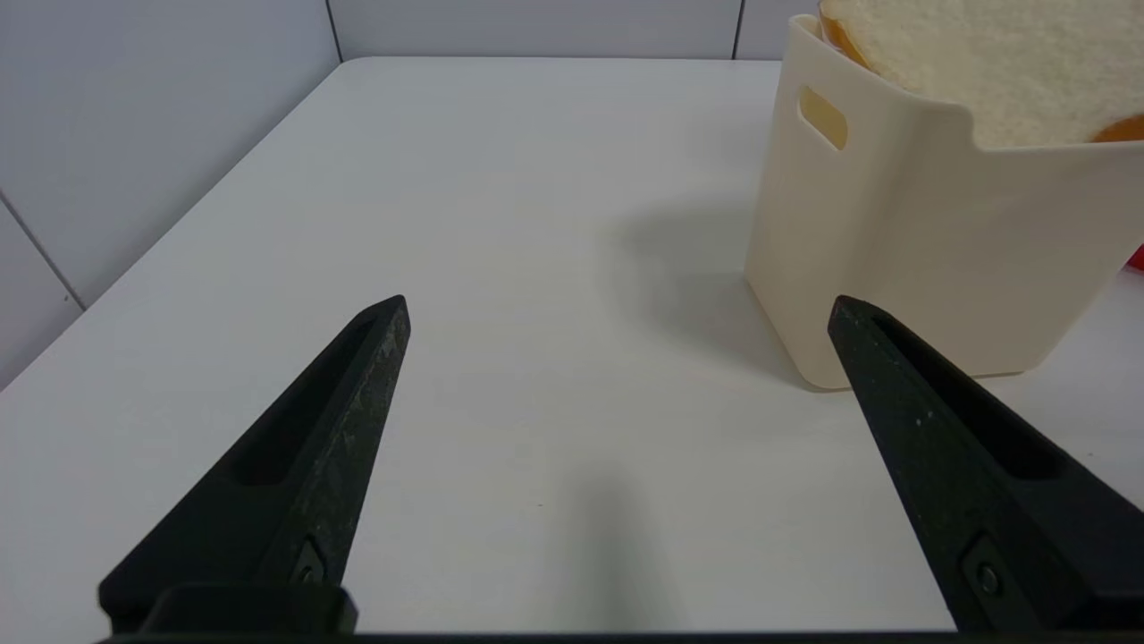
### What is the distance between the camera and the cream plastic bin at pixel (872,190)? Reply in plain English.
Close to 18.1 centimetres.

